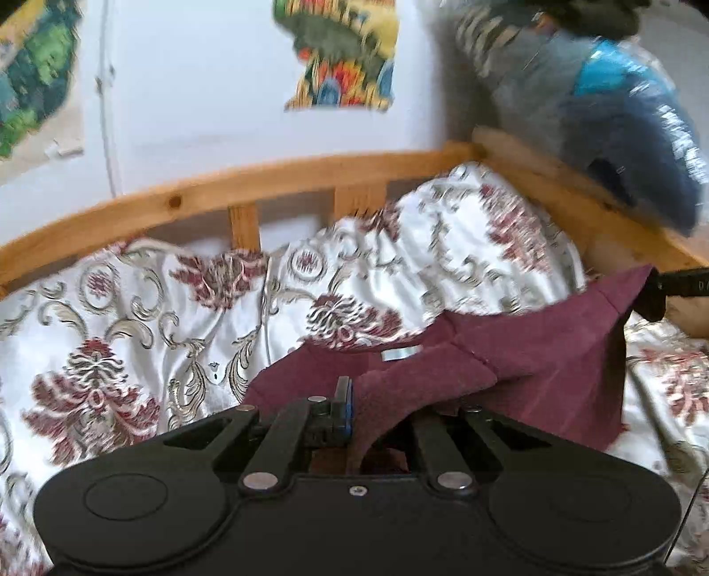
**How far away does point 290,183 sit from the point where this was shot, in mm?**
about 510 millimetres

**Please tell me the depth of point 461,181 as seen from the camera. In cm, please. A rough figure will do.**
about 57 centimetres

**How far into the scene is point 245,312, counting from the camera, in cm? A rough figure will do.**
about 44 centimetres

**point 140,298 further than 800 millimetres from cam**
no

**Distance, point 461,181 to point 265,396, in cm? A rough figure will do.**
about 50 centimetres

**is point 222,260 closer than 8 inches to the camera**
no

